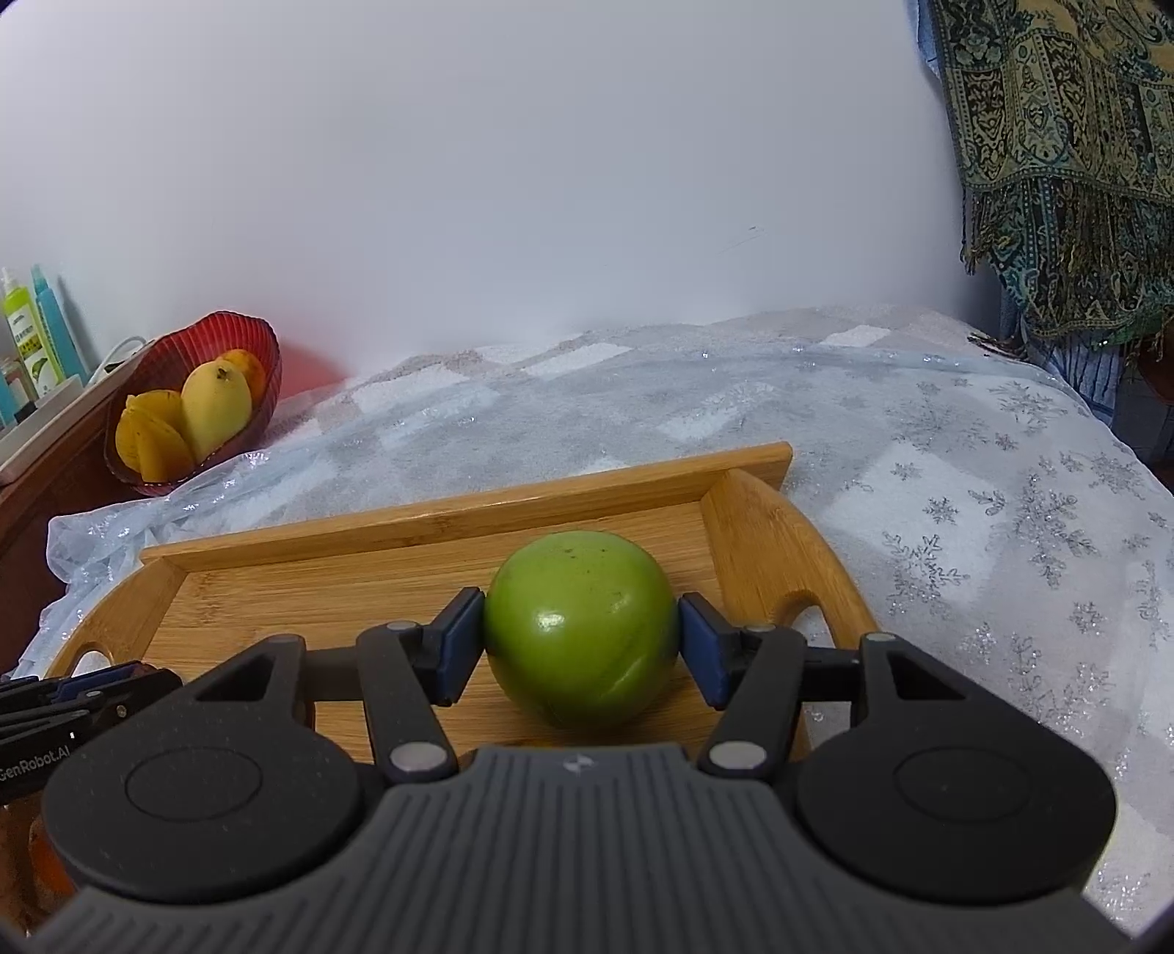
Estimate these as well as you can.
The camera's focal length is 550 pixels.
Along the camera's depth axis, the tray located at (727, 538) relative to the green apple is farther.
The depth of the pale patterned cloth located at (996, 528) relative to the green apple, from the camera's perspective: farther.
Which way the pale patterned cloth located at (996, 528) moves to reach the green apple, left or right in the image: left.
The pale patterned cloth located at (996, 528) is placed, relative to the tray located at (727, 538), to the right in this shot.
